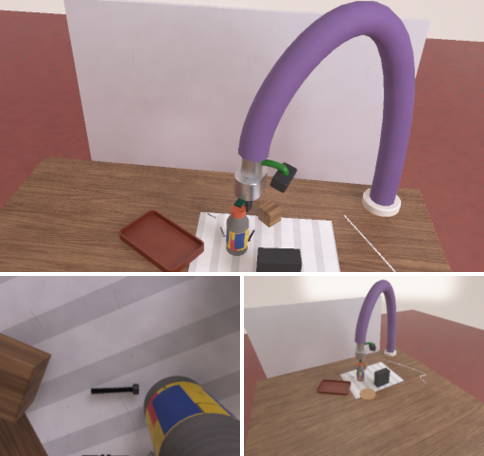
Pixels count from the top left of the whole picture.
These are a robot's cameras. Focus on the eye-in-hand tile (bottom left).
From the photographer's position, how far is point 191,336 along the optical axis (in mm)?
173

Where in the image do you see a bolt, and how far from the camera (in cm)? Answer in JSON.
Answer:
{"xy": [115, 390], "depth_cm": 17.5}

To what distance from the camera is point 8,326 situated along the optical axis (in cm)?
16.9

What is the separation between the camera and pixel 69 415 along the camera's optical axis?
18.5 cm

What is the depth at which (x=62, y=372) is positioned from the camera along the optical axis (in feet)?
0.581

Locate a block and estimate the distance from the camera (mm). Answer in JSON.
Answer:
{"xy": [0, 376], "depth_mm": 138}

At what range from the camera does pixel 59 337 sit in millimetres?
171

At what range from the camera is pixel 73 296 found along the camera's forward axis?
0.166m

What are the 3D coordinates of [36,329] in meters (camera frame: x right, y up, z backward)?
(-0.057, 0.025, -0.170)

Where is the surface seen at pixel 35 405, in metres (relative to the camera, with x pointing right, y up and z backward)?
(-0.063, -0.030, -0.182)

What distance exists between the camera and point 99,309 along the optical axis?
16.8 cm

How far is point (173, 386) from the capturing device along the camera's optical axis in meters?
0.159
